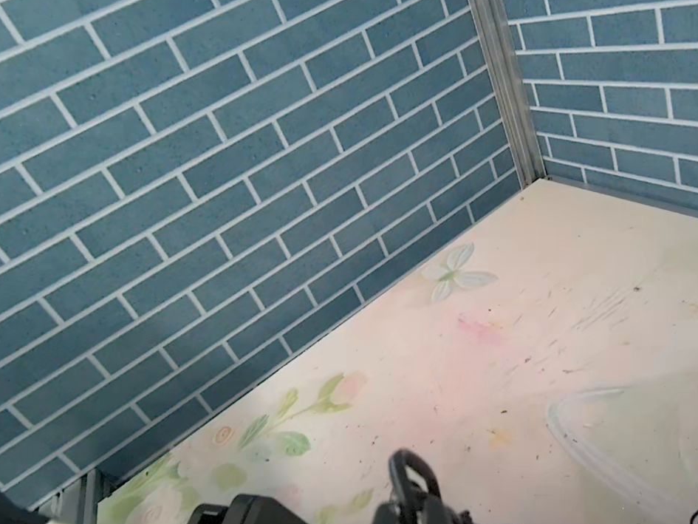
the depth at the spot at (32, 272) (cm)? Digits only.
58.3
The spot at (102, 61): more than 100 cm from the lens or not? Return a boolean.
false
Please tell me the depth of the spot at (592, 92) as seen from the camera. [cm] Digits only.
61.3
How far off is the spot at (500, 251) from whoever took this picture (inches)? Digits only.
25.3
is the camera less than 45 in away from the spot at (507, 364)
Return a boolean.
true
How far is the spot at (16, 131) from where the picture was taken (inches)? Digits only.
21.2
